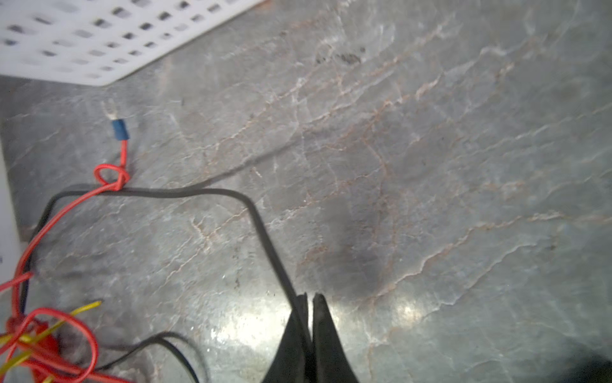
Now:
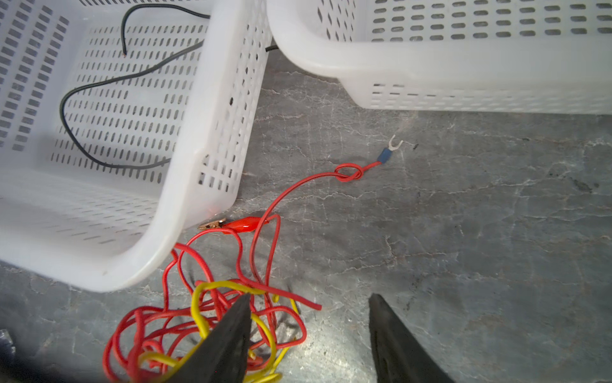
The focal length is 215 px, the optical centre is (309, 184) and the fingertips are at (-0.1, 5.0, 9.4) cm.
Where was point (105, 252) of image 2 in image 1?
out of view
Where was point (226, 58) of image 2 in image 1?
out of view
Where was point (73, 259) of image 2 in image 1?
out of view
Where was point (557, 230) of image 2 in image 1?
[343, 121]
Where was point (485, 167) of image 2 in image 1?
[256, 88]
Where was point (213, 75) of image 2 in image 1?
out of view
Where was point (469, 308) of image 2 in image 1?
[293, 251]
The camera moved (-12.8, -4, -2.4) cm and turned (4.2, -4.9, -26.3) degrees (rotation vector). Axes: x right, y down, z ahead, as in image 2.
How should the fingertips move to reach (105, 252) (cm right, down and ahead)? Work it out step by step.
In image 1: out of view, so can't triangulate
Estimated depth: about 9.7 cm
Right of the camera: about -9.2 cm
Down from the camera: about 2.9 cm
From the fingertips = (right, down, depth) - fingertips = (-9.2, 2.9, 9.7) - (-0.1, 5.0, 9.4) = (-9.1, -2.1, 0.3) cm
Between the fingers? no
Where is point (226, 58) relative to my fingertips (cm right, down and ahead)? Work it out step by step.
In image 1: out of view, so can't triangulate
Estimated depth: about 9.6 cm
Right of the camera: about -3.7 cm
Down from the camera: about -5.2 cm
From the fingertips = (right, down, depth) - fingertips = (-3.7, -5.2, 9.6) - (-0.1, 5.0, 9.4) = (-3.6, -10.2, 0.2) cm
Between the fingers? no
